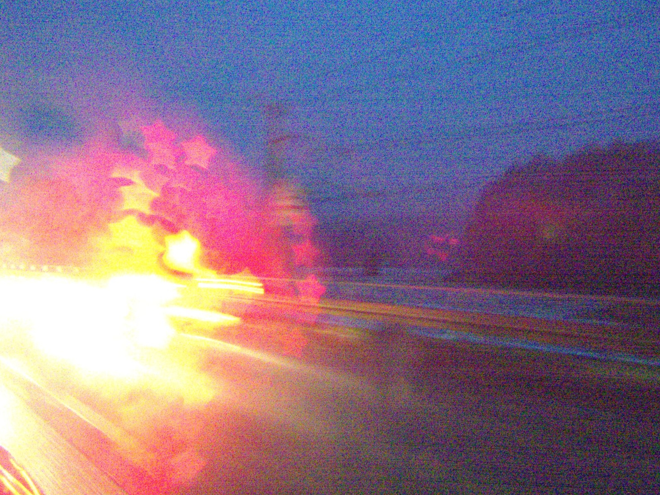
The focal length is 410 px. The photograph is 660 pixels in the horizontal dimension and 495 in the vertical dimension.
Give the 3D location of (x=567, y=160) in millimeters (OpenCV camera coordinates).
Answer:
(27455, -9787, 48126)

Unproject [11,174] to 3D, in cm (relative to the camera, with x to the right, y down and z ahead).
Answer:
(-246, -55, 317)

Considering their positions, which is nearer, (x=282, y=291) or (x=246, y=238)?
(x=282, y=291)

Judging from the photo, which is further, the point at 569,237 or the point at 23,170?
the point at 569,237

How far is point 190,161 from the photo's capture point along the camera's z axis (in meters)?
3.07

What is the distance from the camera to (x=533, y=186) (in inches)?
2155

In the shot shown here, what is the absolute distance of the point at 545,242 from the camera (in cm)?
5086

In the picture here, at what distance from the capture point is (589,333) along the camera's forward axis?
20.3m

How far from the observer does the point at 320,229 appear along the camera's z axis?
886 cm

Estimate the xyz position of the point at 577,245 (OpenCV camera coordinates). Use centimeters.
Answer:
(2698, -19, 4543)

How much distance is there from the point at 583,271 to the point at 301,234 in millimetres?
42518

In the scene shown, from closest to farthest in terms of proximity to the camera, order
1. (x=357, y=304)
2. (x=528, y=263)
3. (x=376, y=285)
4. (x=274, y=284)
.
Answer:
(x=274, y=284), (x=357, y=304), (x=376, y=285), (x=528, y=263)

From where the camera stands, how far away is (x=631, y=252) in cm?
3113

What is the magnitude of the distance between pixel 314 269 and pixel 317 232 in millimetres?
778

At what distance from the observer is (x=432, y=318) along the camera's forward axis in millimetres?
24362

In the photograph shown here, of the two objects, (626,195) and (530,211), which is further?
(530,211)

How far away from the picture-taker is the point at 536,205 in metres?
54.4

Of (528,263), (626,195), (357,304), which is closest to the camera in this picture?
(357,304)

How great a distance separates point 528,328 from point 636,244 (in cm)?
1604

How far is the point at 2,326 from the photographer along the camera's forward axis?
894 cm

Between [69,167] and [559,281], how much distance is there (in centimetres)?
5718

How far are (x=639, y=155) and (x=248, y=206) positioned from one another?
145 ft

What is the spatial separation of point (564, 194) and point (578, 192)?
5.10ft
